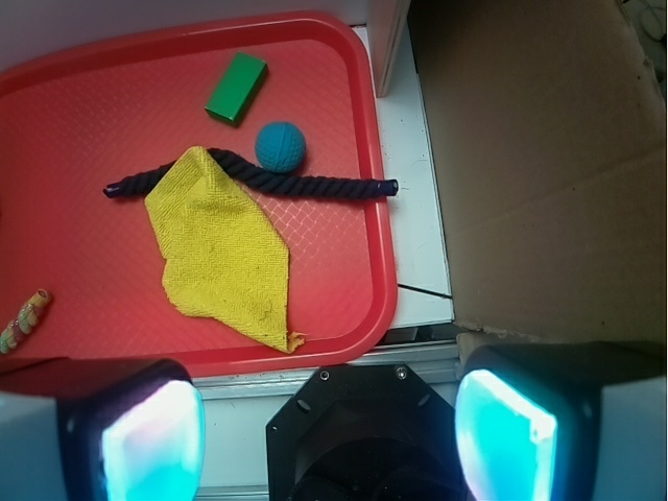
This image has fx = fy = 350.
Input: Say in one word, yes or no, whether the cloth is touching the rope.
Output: Yes
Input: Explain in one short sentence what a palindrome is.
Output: A palindrome is a word or phrase that reads the same forwards and backwards.
Input: Which is nearer in depth, pixel <305, 316> or pixel <647, 168>?
Output: Pixel <647, 168>.
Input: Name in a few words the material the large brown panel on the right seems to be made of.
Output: Brown cardboard
Input: Depth estimate for pixel <401, 321>, please.
Output: About 0.285 meters.
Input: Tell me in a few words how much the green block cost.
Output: Can't tell from the photo.
Input: Taking 0.5 meters as the threshold, is the blue ball @ <281, 146> beyond it from the camera? (Y/N)
Output: N.
